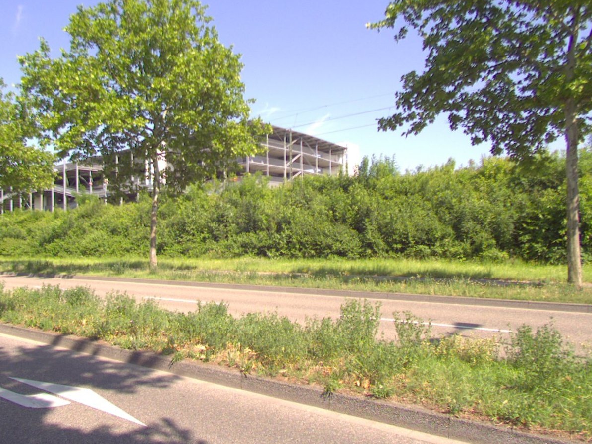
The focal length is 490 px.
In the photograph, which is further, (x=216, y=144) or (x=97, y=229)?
(x=97, y=229)

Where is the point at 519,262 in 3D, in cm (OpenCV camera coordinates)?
(934, 168, 2252)

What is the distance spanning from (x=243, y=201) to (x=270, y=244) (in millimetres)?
8090

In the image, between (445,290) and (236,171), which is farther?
(236,171)

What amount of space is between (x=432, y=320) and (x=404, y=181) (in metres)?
22.6

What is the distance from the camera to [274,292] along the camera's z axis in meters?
14.4

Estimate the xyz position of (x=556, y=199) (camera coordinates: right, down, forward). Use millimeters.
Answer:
(11474, -937, 24149)

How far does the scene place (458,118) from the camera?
16.2 metres

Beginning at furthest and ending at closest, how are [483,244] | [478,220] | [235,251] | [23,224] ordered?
[23,224], [235,251], [478,220], [483,244]

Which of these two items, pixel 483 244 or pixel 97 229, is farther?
pixel 97 229

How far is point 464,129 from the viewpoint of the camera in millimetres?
16459

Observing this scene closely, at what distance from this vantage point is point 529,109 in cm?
1520

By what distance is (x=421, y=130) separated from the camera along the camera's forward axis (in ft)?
47.2

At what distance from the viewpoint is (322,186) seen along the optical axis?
36.3 meters

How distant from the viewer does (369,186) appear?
110ft

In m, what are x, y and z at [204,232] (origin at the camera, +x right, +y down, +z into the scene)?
(-6.55, 0.70, 34.81)

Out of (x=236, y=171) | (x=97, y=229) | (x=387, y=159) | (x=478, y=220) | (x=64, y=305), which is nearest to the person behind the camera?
(x=64, y=305)

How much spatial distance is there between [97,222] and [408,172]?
30.5 m

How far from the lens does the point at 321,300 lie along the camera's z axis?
41.6 feet

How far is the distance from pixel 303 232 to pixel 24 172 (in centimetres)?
1719

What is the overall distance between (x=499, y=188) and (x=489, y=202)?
239 cm

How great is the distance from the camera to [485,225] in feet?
82.9

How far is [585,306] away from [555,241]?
13365 millimetres
